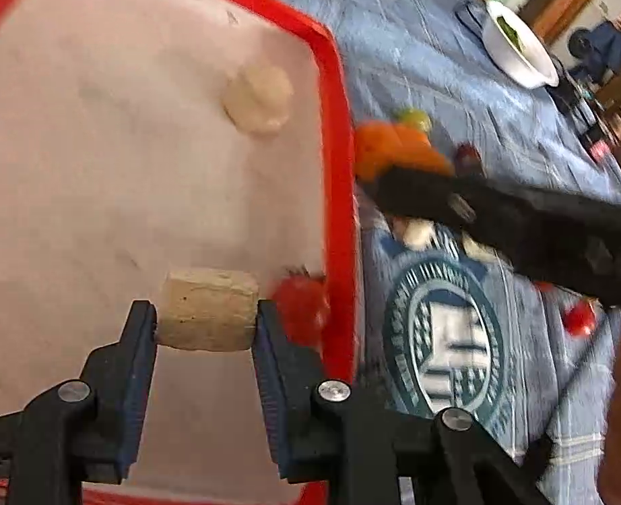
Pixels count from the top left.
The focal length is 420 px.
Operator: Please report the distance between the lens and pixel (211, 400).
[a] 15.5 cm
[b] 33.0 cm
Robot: a
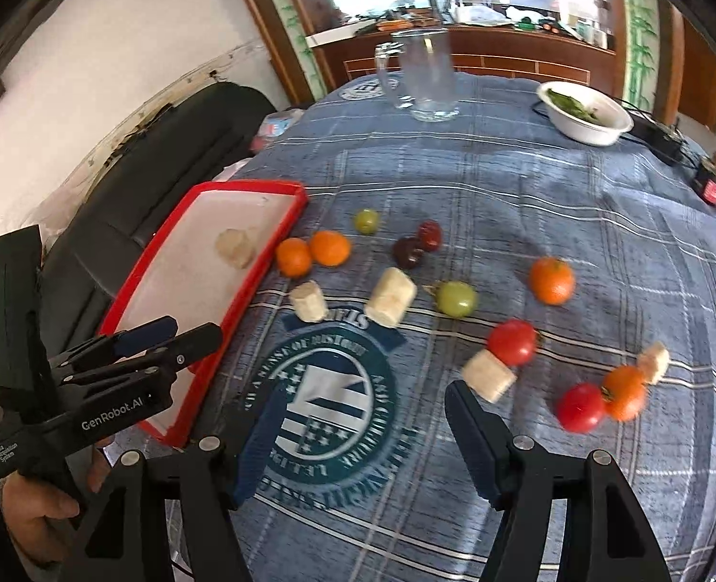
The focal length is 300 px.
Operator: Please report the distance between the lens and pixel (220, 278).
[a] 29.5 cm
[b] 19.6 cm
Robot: a
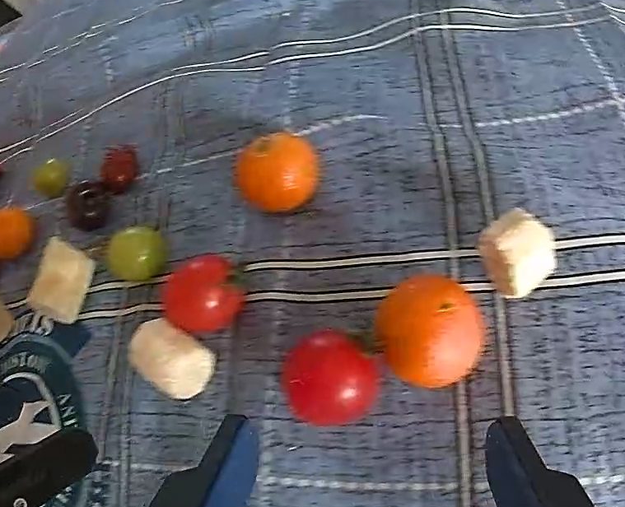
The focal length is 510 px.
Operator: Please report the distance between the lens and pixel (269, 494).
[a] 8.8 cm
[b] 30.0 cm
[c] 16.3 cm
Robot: c
